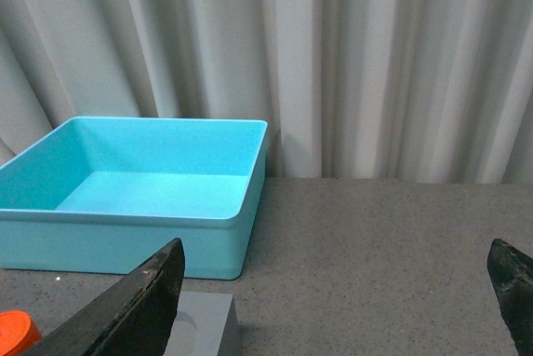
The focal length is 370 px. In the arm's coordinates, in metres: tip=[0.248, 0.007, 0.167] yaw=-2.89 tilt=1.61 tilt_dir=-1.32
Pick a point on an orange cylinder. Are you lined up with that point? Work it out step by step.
Orange cylinder: pixel (14, 333)
Going straight down, the gripper lands: below the image
Offset right in the image ≈ -0.235 m
Offset up in the image ≈ 0.112 m
Image right, in the arm's axes = (cos(yaw), sin(yaw)) = (cos(-2.89), sin(-2.89)) = (-0.969, -0.249)
Image up, in the arm's axes = (-sin(yaw), cos(yaw)) = (0.249, -0.969)
Move = offset right · image right + offset up · image up = -0.235 · (-0.969, -0.249) + 0.112 · (0.249, -0.969) = (0.256, -0.050) m
Goal = tip + move = (0.248, 0.007) + (0.256, -0.050) = (0.504, -0.043) m
Distance to move = √(0.256² + (-0.050)²) = 0.261 m
Lined up (within 0.02 m)? 0.261 ≥ 0.02, so no
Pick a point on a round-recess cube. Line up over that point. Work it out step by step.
Round-recess cube: pixel (200, 347)
Going straight down, the gripper lands: below the image
Offset right in the image ≈ -0.087 m
Offset up in the image ≈ 0.101 m
Image right, in the arm's axes = (cos(yaw), sin(yaw)) = (cos(-2.89), sin(-2.89)) = (-0.969, -0.249)
Image up, in the arm's axes = (-sin(yaw), cos(yaw)) = (0.249, -0.969)
Move = offset right · image right + offset up · image up = -0.087 · (-0.969, -0.249) + 0.101 · (0.249, -0.969) = (0.109, -0.076) m
Goal = tip + move = (0.248, 0.007) + (0.109, -0.076) = (0.357, -0.069) m
Distance to move = √(0.109² + (-0.076)²) = 0.133 m
Lined up already (within 0.02 m)? 0.133 ≥ 0.02, so no
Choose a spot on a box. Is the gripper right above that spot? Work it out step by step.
Box: pixel (131, 239)
Going straight down, the gripper lands: below the image
Offset right in the image ≈ -0.195 m
Offset up in the image ≈ 0.236 m
Image right, in the arm's axes = (cos(yaw), sin(yaw)) = (cos(-2.89), sin(-2.89)) = (-0.969, -0.249)
Image up, in the arm's axes = (-sin(yaw), cos(yaw)) = (0.249, -0.969)
Move = offset right · image right + offset up · image up = -0.195 · (-0.969, -0.249) + 0.236 · (0.249, -0.969) = (0.248, -0.180) m
Goal = tip + move = (0.248, 0.007) + (0.248, -0.180) = (0.496, -0.173) m
Distance to move = √(0.248² + (-0.180)²) = 0.306 m
Lined up (within 0.02 m)? 0.306 ≥ 0.02, so no
